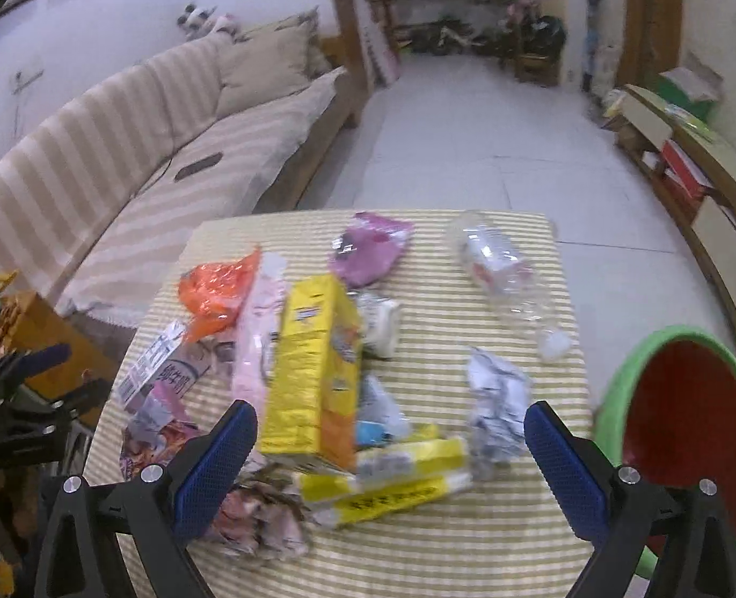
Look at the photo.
How much distance separates the camera from the small table at pixel (417, 585)?
[1] 0.303 meters [2] 0.168 meters
[2]

How far is it from the small table at pixel (417, 585) over to the crumpled paper ball at pixel (498, 403)?
[1] 1.296 meters [2] 0.632 meters [3] 0.150 meters [4] 0.308 meters
[3]

At what distance from the camera does the crumpled paper ball at pixel (498, 403) appear?
[1] 0.201 meters [2] 0.286 meters
[1]

Please compute the straight-line distance between pixel (409, 419) and pixel (255, 46).
[1] 1.161 meters [2] 2.511 meters [3] 3.693 meters [4] 1.708 meters
[4]

Determine whether pixel (565, 114) is positioned at a distance of less than 0.9 meters from the camera.
[1] Yes [2] No
[2]

How far off is pixel (255, 46) from whoever took this picture?
[1] 1.171 meters [2] 1.665 meters
[1]

Which is more close to camera, pixel (566, 409) or pixel (248, 119)?
[1] pixel (566, 409) [2] pixel (248, 119)
[1]

From this vantage point, how far off is pixel (366, 187)?
[1] 3.732 meters [2] 1.317 meters [3] 1.864 meters [4] 2.637 meters
[2]

